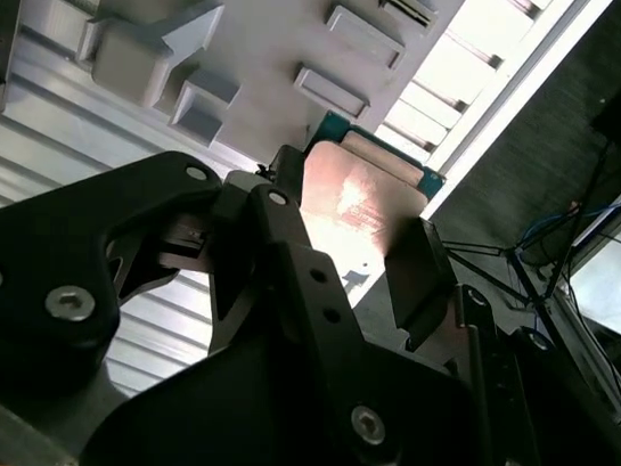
Prompt: 11 in — is the cpu near (360,203) closer than that to the camera?
Response: Yes.

Prompt: camera distance: point (487,438) less than point (105,62)?
Response: Yes.

Prompt: distance camera point (506,193)
I need it in inches. Roughly is fine.
Response: About 52 in.

Prompt: Checking: how far is point (474,354) from my camera right now in inches? Roughly is fine.
Response: About 4 in.

Prompt: Is distance camera to point (571,179) smaller than 30 in?
Response: No.

